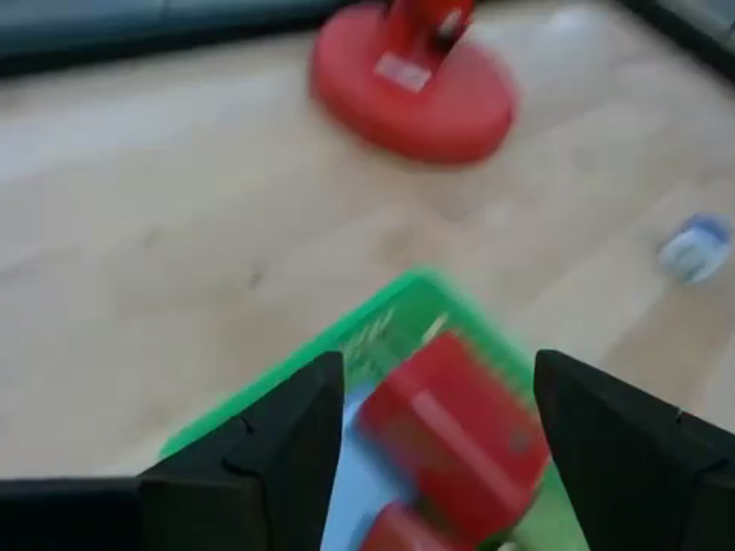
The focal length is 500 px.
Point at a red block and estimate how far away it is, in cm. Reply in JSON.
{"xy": [450, 426], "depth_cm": 15.1}
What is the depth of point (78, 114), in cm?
25.6
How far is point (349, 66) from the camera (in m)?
0.308
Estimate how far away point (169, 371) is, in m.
0.195
